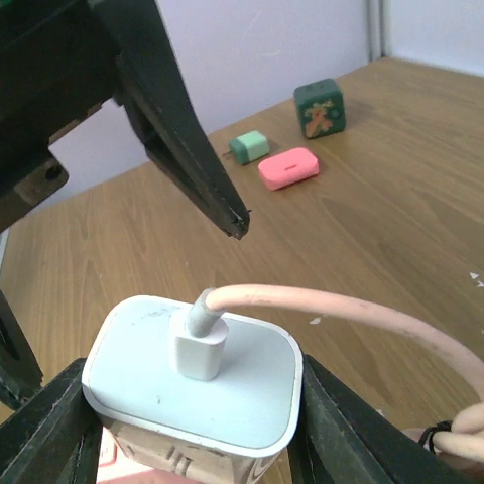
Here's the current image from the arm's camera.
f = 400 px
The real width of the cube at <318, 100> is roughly 57 millimeters.
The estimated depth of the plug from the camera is 72 millimeters.
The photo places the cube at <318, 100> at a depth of 503 millimeters.
